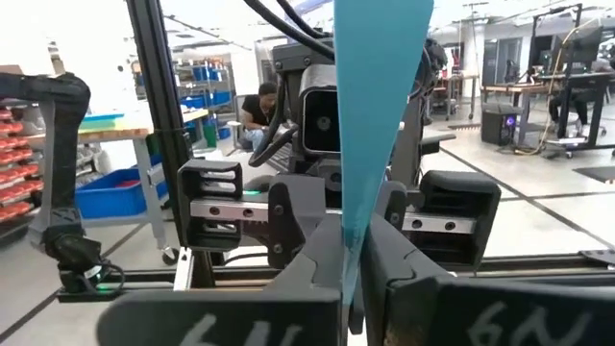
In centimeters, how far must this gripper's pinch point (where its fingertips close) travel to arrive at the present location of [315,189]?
5.7

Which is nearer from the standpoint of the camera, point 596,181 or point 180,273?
point 180,273

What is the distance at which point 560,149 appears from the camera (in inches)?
152.10

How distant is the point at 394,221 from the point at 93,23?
14.076 feet

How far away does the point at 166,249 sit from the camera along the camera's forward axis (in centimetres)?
210.9

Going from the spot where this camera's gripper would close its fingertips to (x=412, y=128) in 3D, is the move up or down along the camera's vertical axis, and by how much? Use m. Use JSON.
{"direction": "up", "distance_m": 0.089}

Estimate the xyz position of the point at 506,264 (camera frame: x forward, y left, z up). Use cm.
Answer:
(55.4, -35.2, -16.2)

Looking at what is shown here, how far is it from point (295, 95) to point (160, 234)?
2086 mm

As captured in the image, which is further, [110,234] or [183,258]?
[110,234]

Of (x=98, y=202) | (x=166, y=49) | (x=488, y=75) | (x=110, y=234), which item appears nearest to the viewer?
(x=166, y=49)

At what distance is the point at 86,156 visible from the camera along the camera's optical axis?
2.989 meters

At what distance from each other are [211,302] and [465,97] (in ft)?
17.835

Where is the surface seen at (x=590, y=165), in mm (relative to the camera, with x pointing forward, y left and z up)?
(3345, -3038, 94)

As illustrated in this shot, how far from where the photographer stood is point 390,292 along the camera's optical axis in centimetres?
6.3

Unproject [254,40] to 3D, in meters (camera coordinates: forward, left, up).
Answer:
(4.438, 0.792, 1.904)

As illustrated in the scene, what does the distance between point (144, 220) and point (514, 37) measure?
5.026 m

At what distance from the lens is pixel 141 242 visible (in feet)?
7.666

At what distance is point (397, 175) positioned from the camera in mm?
483

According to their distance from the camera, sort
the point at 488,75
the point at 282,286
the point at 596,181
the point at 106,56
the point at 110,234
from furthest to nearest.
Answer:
the point at 488,75 → the point at 106,56 → the point at 596,181 → the point at 110,234 → the point at 282,286

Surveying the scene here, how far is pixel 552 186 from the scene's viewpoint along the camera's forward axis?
291.3 centimetres

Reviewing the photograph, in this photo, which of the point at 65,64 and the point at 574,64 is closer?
the point at 65,64

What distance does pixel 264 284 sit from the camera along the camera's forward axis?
557 millimetres

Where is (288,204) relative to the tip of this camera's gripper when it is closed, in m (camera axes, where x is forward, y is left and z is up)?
(0.054, 0.021, 0.003)

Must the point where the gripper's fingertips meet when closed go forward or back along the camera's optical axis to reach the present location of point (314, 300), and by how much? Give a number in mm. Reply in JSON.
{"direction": "back", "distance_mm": 74}

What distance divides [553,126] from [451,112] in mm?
1330

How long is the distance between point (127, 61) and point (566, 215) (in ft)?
15.091

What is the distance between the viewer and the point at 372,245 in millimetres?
80
